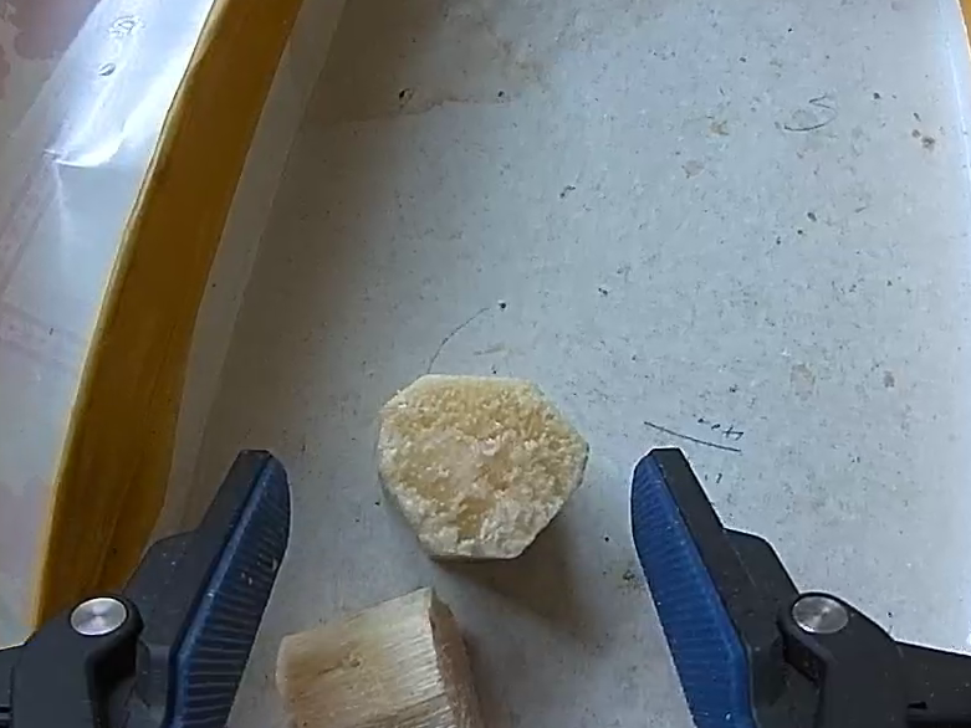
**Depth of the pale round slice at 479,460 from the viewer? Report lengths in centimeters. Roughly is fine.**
Around 12cm.

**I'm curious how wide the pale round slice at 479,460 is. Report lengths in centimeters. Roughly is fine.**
Probably around 3cm.

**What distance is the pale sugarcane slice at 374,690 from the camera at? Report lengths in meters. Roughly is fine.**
Maybe 0.11m.

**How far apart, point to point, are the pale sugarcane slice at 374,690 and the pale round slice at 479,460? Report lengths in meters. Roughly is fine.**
Roughly 0.04m.

